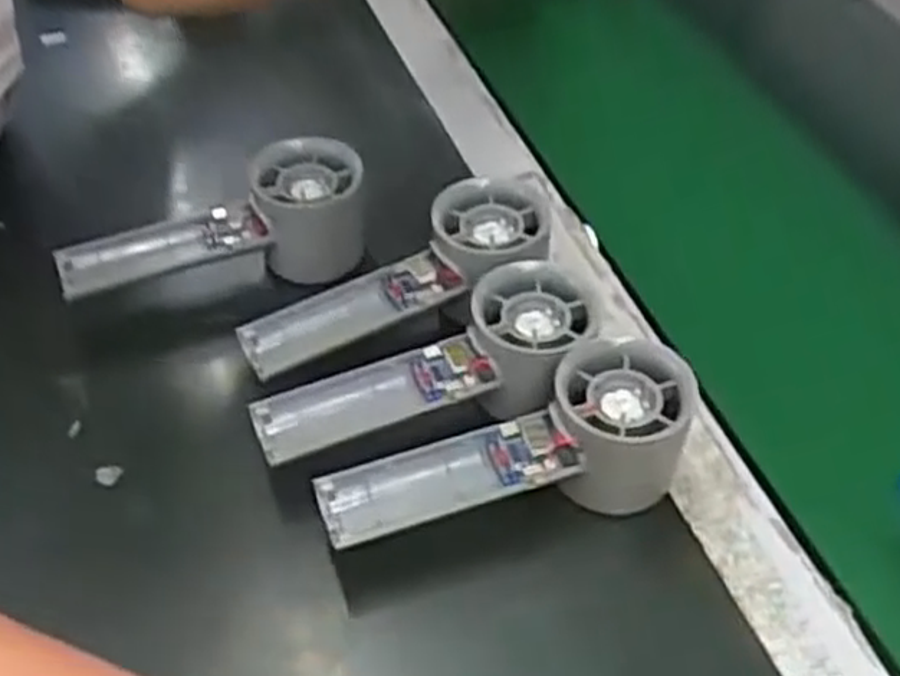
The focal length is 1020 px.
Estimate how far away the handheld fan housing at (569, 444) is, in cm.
42.9
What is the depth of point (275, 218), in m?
0.503
